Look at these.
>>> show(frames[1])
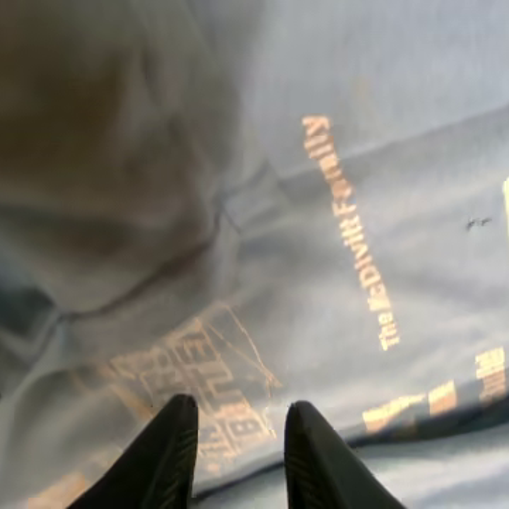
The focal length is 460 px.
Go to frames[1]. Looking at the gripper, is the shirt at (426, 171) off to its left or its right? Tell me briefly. I'd say right.
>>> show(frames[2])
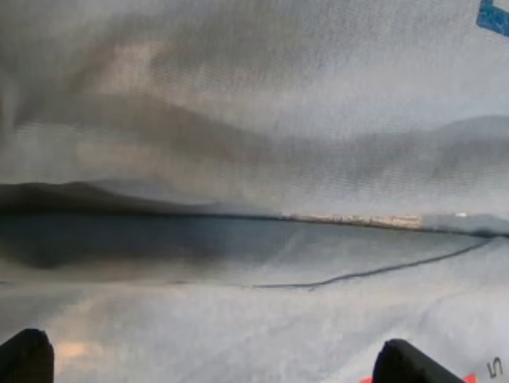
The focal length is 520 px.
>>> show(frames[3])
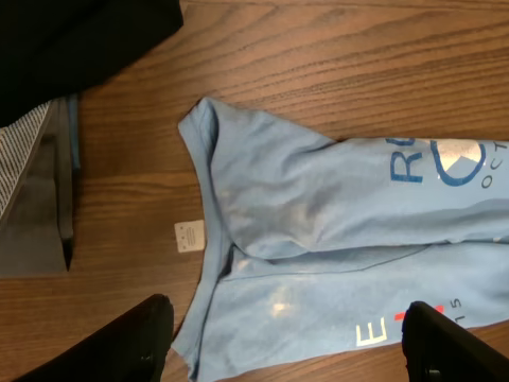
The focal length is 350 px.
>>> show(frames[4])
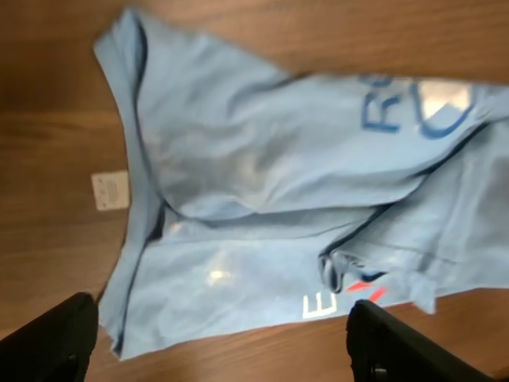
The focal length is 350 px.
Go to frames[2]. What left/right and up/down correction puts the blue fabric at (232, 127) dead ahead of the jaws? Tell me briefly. Move 5 mm to the right and 22 mm up.
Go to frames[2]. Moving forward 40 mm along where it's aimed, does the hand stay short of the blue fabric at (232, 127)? yes
